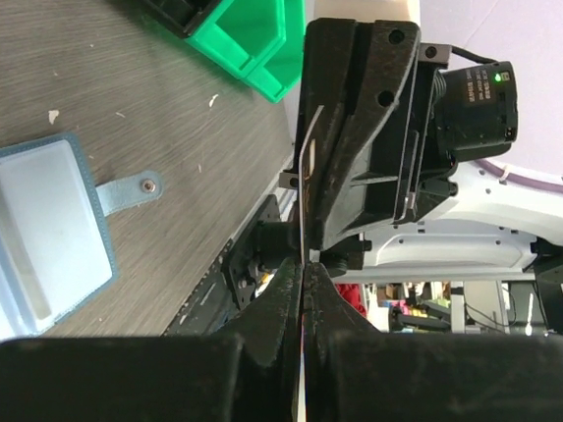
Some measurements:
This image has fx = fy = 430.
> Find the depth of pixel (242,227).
Around 54.0 cm
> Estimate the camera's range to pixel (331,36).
Around 20.7 cm
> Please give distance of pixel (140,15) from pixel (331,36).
Around 22.4 cm
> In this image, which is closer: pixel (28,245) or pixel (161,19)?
Pixel (28,245)
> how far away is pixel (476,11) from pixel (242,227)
Around 48.3 cm
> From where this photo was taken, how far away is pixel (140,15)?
Around 36.2 cm
